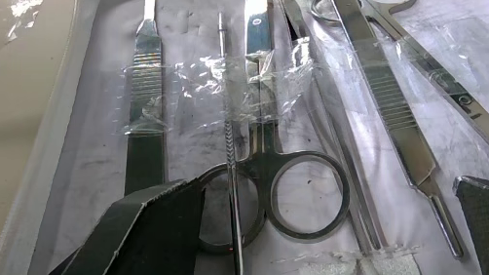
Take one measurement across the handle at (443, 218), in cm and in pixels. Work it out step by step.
Actual size ≈ 1.7 cm
Edge pixels: (433, 195), (461, 257)
Apparent size = √((461 - 433)² + (257 - 195)²) = 68 px
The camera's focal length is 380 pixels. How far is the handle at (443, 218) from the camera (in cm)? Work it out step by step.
Depth = focal length · actual size / apparent size = 380 · 1.7 / 68 = 9.5 cm
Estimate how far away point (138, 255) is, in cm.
6.5
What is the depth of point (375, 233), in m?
0.097
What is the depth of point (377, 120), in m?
0.118
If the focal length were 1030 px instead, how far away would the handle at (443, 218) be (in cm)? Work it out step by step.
Depth = focal length · actual size / apparent size = 1030 · 1.7 / 68 = 25.8 cm
